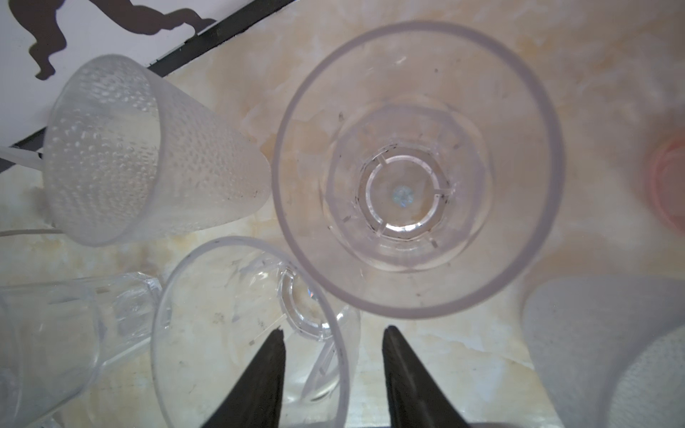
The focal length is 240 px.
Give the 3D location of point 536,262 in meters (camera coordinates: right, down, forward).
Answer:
(0.114, 0.029, 0.135)

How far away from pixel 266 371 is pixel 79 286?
183mm

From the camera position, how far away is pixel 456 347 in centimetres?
14.5

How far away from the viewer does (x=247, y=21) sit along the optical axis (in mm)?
215

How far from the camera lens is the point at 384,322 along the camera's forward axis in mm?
159

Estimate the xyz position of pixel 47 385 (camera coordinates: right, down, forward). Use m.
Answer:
(-0.171, 0.100, 0.143)

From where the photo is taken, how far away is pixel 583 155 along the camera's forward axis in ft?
0.429

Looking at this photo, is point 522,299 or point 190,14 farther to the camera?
point 190,14

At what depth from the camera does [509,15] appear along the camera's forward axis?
0.145 meters

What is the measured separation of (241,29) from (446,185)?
21.7 centimetres

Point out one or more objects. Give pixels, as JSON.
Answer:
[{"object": "clear faceted glass", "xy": [222, 333]}]

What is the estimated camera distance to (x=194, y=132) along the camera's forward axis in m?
0.107

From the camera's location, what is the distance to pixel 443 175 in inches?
5.95

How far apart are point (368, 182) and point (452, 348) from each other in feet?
0.359

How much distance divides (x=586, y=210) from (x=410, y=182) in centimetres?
9.2

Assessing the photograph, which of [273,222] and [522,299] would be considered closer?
[522,299]

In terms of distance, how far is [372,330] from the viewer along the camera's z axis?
0.526 feet

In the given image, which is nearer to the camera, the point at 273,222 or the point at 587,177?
the point at 587,177
